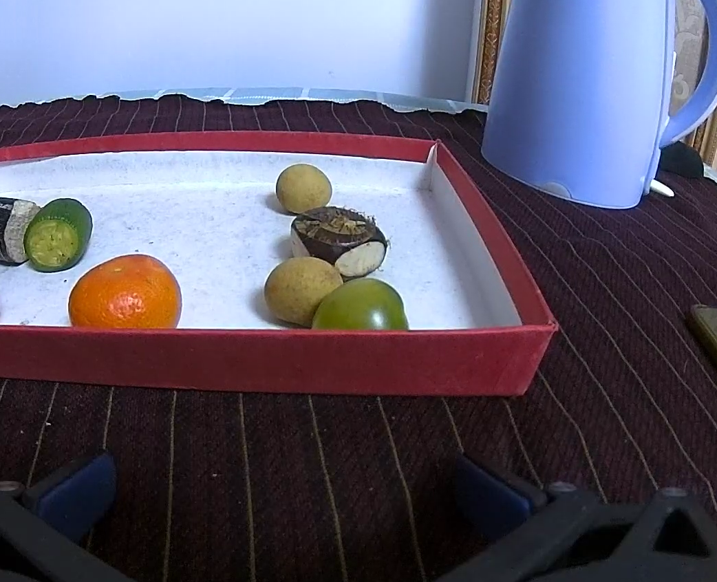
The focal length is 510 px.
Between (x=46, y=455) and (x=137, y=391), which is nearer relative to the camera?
(x=46, y=455)

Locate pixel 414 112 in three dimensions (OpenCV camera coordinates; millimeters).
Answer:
(63, -188, 517)

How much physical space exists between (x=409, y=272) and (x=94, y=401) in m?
0.156

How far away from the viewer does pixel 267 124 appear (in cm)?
44.8

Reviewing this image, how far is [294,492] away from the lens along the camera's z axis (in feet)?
0.475

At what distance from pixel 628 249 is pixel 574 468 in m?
0.201

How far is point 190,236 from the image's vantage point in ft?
0.857

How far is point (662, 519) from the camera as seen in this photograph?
0.228 feet

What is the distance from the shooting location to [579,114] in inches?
13.69

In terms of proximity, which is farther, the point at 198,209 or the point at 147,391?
the point at 198,209

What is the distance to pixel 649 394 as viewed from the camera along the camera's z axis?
7.64 inches

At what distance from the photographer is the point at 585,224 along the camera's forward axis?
1.090 feet

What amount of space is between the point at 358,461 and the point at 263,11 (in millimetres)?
815

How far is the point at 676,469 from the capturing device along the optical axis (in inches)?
6.29

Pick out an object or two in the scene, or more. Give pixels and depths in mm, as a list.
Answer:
- red tray [193, 360]: 161 mm
- blue electric kettle [588, 54]: 326 mm

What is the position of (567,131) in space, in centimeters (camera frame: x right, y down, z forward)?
(16.2, -12.2, 35.7)

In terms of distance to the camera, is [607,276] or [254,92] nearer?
[607,276]

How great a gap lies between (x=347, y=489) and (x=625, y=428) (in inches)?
4.45
